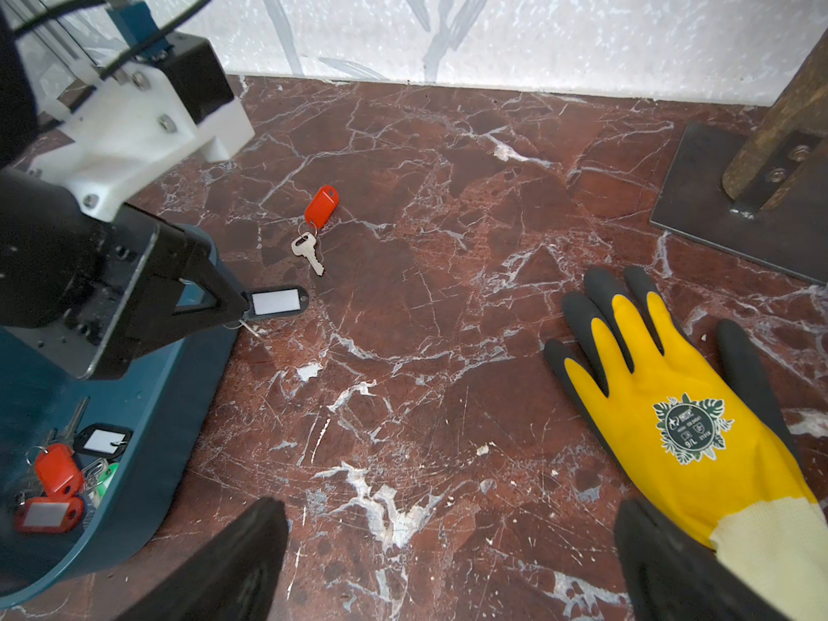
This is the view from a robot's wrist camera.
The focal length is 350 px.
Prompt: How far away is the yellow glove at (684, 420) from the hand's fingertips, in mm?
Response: ~206 millimetres

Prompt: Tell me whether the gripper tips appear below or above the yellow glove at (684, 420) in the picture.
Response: below

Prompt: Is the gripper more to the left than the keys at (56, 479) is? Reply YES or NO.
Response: NO

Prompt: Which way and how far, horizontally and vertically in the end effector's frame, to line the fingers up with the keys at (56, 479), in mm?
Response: 307 millimetres to the left; 140 millimetres down

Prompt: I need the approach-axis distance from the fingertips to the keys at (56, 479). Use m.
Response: ~0.123 metres

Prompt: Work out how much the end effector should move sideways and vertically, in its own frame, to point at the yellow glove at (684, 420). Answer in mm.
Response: 154 millimetres to the right; 74 millimetres down

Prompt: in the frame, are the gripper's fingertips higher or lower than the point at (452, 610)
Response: higher

